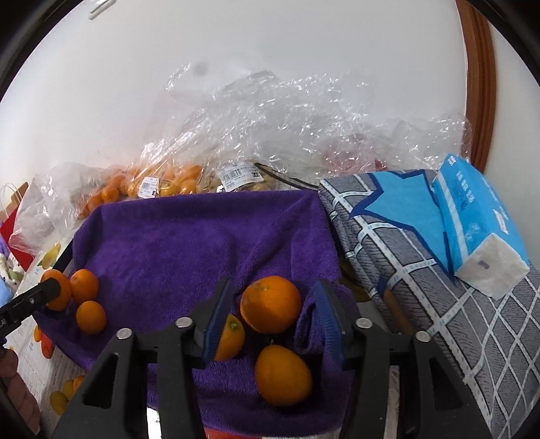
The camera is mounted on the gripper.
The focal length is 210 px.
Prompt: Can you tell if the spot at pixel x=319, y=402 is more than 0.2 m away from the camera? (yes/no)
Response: No

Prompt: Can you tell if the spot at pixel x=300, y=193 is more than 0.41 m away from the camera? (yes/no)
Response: No

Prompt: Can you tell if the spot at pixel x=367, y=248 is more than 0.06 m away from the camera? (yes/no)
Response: Yes

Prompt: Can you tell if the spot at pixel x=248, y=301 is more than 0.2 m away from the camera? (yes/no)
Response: No

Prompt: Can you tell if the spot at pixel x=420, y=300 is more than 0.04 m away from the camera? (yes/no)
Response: Yes

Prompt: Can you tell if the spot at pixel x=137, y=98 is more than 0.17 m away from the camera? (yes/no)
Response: Yes

